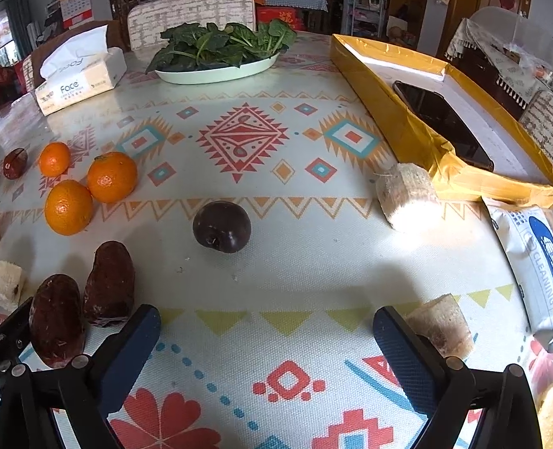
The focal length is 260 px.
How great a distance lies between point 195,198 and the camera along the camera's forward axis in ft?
0.515

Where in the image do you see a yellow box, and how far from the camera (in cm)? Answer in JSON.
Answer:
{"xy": [429, 128], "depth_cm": 14.2}

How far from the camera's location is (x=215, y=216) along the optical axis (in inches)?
4.77

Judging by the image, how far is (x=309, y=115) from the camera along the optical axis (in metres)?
0.222

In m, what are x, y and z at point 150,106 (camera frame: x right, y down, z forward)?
(-0.137, -0.132, 0.238)

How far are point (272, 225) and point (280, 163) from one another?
55 millimetres

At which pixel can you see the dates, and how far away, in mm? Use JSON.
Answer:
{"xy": [109, 279], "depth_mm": 97}

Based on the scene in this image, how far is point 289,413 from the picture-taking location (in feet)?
0.289

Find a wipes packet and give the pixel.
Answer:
[538,262]

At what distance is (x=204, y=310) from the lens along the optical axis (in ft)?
0.378

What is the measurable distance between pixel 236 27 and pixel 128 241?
282 millimetres

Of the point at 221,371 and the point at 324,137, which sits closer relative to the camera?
the point at 221,371

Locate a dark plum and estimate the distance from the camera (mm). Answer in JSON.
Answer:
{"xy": [221, 225], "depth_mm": 119}

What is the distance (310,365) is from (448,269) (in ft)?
0.334

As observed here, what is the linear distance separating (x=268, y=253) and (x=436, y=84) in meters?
0.424

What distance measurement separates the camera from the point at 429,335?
0.087 metres

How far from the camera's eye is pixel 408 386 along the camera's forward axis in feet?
0.229

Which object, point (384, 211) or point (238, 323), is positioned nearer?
point (238, 323)

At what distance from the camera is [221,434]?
0.080 metres

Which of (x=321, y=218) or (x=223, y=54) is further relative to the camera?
(x=223, y=54)

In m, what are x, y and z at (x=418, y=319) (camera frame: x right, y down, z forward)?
(0.062, 0.041, 0.095)
